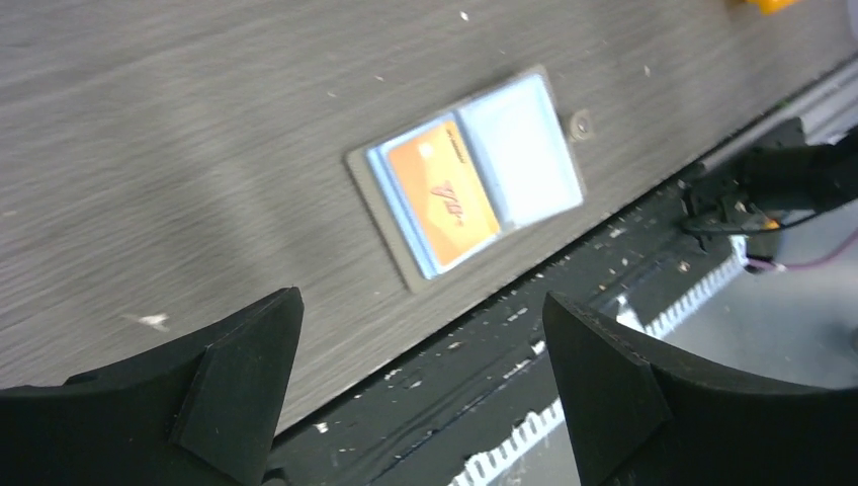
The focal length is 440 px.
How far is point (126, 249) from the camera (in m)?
0.23
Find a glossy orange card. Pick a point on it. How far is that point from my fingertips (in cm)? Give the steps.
Where the fingertips would meet: pixel (419, 298), depth ≈ 14.9 cm
Glossy orange card: pixel (430, 161), depth ≈ 28.9 cm
Ahead = object depth - fingertip depth = 28.9 - 14.9 = 14.0 cm
Right of the fingertips ≈ 0.4 cm
Down from the fingertips ≈ -7.3 cm
Distance = √(ahead² + right² + down²) = √(14.0² + 0.4² + (-7.3)²) = 15.8 cm
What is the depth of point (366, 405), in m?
0.29
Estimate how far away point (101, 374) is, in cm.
7.7
